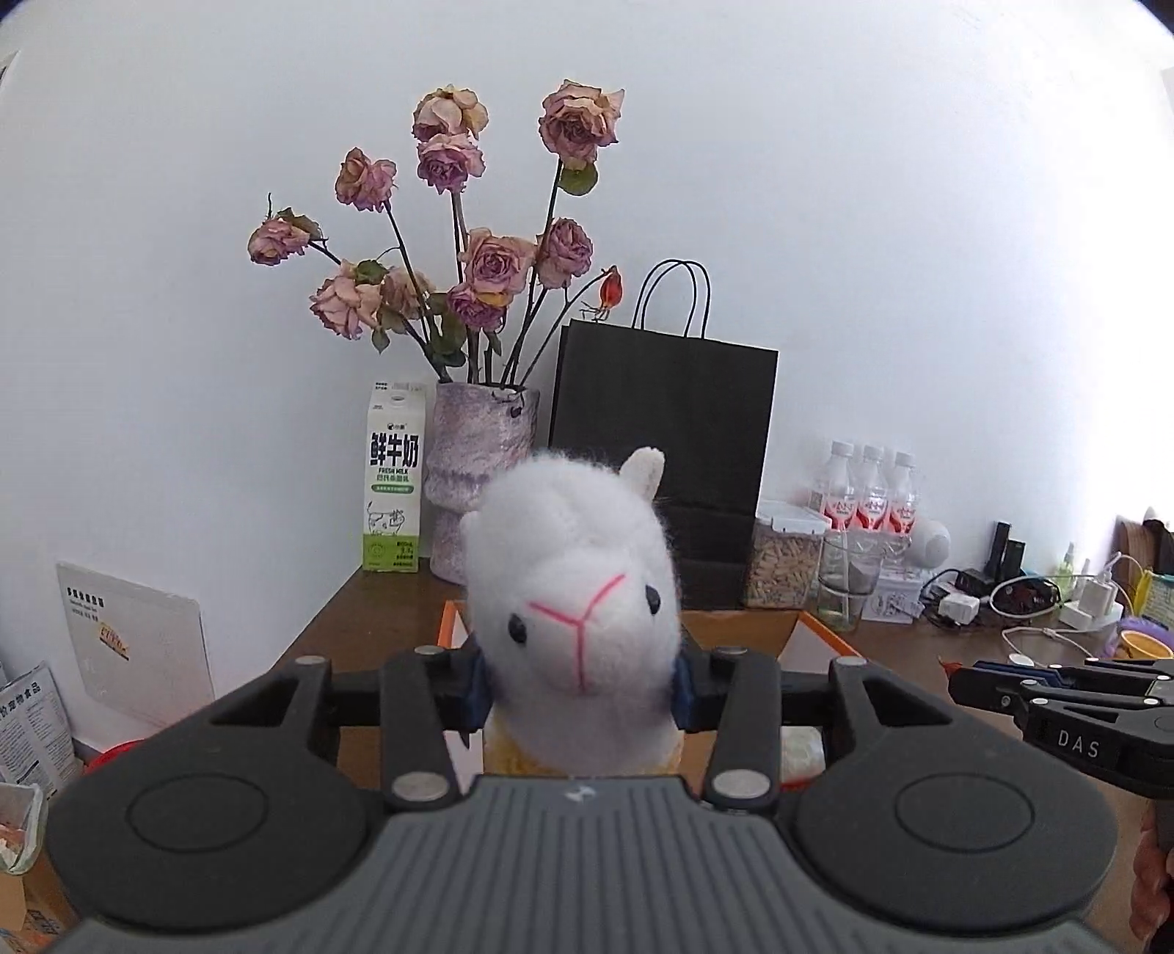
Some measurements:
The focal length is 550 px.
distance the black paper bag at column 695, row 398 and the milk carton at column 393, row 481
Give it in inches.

14.7 in

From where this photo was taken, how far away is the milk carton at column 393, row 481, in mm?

637 mm

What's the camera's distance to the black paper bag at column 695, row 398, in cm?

62.7 cm

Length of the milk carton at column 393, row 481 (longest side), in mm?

232 mm

